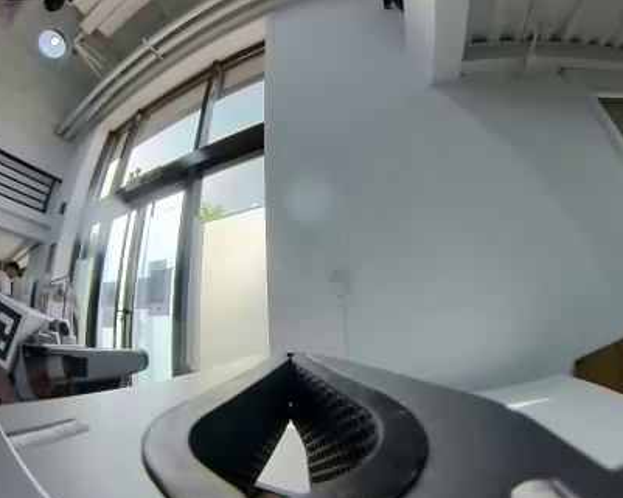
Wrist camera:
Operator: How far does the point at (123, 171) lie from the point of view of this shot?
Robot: 2889 mm.
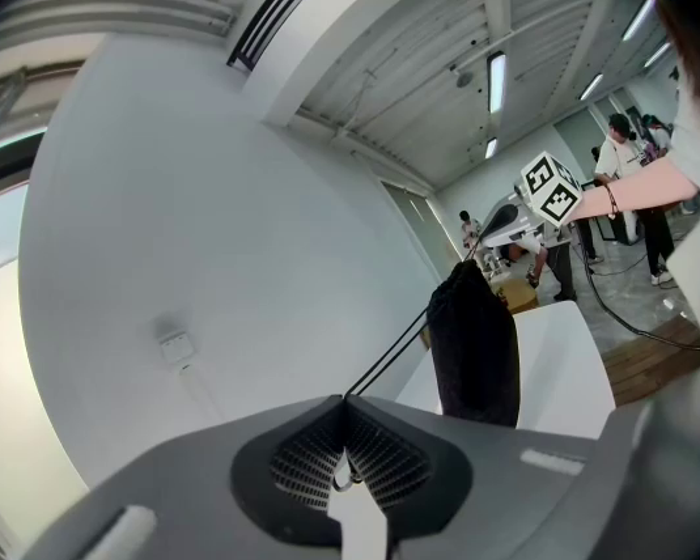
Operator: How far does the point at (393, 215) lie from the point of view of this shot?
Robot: 1956 mm.
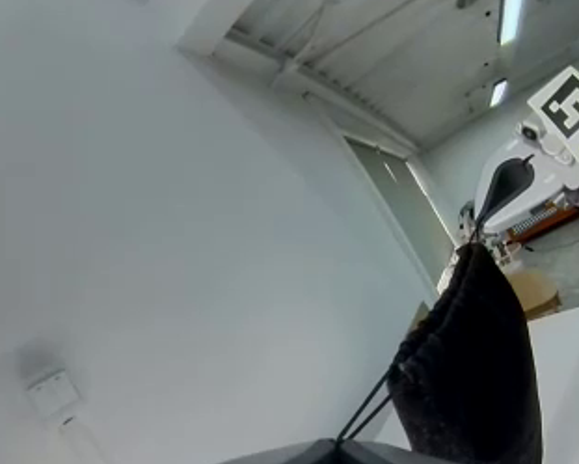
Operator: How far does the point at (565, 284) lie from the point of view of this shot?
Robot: 2090 mm.
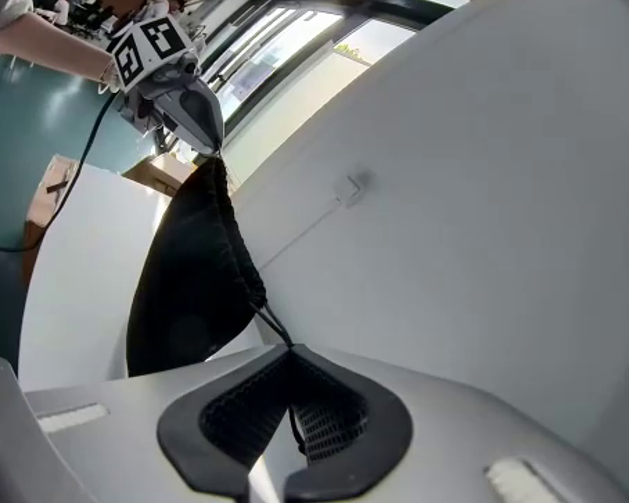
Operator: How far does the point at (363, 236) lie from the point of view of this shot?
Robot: 689 mm.
